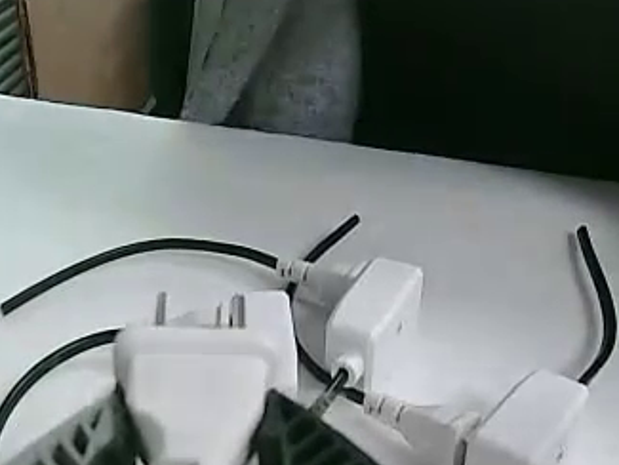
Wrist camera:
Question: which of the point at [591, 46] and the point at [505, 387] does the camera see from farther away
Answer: The point at [591, 46] sits farther back.

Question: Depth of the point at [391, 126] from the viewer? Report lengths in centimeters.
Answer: Roughly 47.7 centimeters.

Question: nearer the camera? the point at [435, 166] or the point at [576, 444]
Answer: The point at [576, 444], it seems.

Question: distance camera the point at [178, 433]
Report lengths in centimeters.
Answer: I'd say 11.8 centimeters.

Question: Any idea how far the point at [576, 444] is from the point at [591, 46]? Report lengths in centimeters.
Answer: Around 21.1 centimeters.

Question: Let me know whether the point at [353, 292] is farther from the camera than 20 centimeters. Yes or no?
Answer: Yes

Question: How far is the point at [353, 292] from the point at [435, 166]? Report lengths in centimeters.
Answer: That's roughly 13.8 centimeters.

